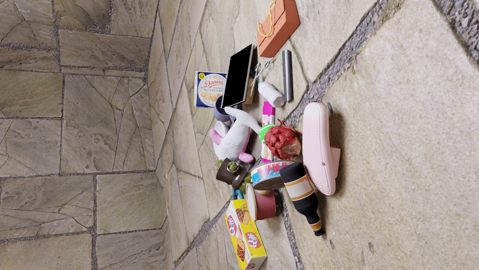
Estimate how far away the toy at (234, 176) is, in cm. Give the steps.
Edge pixels: (248, 163), (234, 189)
True size parallel to the image plane ~ 10.1 cm
Size in the image = sqrt((248 - 234)**2 + (189 - 163)**2) = 30 px
Focal length ~ 340 px
Depth = focal length * true size / size in the image = 340 * 10.1 / 30 = 114.5 cm
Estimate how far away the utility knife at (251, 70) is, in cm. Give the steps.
Edge pixels: (242, 49), (253, 77)
True size parallel to the image plane ~ 11.0 cm
Size in the image = sqrt((253 - 242)**2 + (77 - 49)**2) = 30 px
Depth = focal length * true size / size in the image = 340 * 11.0 / 30 = 124.7 cm
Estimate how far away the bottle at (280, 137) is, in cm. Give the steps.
Edge pixels: (279, 119), (279, 159)
True size parallel to the image plane ~ 10.7 cm
Size in the image = 159 - 119 = 40 px
Depth = focal length * true size / size in the image = 340 * 10.7 / 40 = 90.9 cm
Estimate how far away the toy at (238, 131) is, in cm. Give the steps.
Edge pixels: (235, 108), (235, 161)
True size parallel to the image plane ~ 18.9 cm
Size in the image = 161 - 108 = 53 px
Depth = focal length * true size / size in the image = 340 * 18.9 / 53 = 121.2 cm
